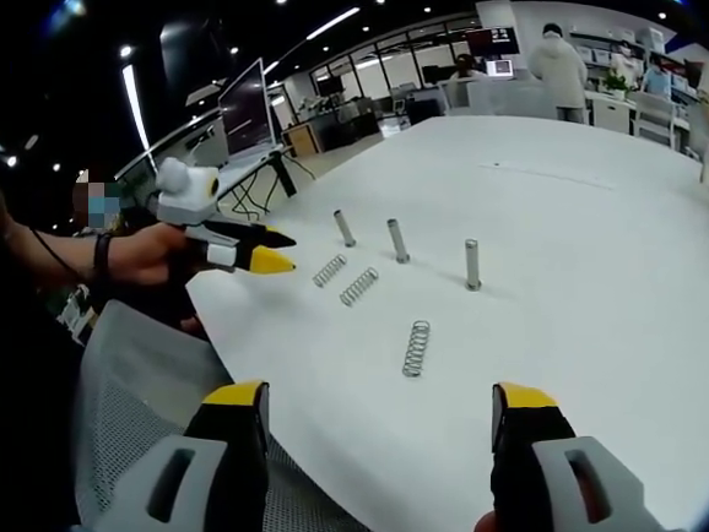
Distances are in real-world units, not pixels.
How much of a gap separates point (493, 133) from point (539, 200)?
476 mm

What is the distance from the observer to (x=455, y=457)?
13.7 cm

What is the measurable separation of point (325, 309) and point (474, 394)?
0.192 metres

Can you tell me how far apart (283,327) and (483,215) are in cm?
31.8

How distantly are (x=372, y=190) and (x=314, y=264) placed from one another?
0.776 ft

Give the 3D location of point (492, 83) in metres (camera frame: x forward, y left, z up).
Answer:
(0.916, -0.655, 0.919)

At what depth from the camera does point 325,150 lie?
4757mm

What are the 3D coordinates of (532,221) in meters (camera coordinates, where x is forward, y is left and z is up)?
(0.294, -0.245, 0.065)

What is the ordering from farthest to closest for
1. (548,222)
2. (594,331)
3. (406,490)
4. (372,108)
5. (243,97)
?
(372,108), (243,97), (548,222), (594,331), (406,490)

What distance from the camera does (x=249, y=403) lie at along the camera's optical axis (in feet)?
0.235

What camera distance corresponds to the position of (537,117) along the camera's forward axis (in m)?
0.870

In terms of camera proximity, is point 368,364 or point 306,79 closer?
point 368,364

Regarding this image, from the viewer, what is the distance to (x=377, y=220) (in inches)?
16.86

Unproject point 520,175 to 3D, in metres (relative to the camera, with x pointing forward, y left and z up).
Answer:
(0.399, -0.311, 0.176)

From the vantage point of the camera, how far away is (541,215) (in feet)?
0.976

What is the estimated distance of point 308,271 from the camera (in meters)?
0.382

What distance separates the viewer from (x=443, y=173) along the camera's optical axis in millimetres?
496

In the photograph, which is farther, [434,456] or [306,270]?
[306,270]

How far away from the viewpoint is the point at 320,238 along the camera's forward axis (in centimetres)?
44.8

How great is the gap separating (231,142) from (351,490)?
0.912 m

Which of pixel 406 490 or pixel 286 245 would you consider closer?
pixel 406 490

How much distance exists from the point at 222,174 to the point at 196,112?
19.581ft

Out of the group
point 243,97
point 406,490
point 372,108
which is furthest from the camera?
point 372,108
